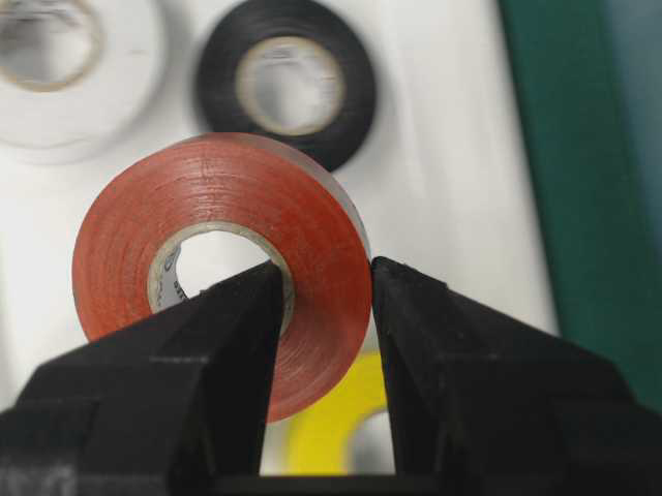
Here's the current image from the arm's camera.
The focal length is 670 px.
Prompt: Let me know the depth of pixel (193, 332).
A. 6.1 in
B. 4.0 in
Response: B

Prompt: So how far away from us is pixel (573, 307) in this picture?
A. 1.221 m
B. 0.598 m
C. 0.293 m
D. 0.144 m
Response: C

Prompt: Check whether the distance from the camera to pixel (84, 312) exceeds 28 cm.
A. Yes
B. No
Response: B

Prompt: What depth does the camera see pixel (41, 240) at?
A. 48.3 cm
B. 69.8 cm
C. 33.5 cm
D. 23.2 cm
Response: D

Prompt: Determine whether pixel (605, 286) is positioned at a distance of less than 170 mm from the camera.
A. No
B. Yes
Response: A

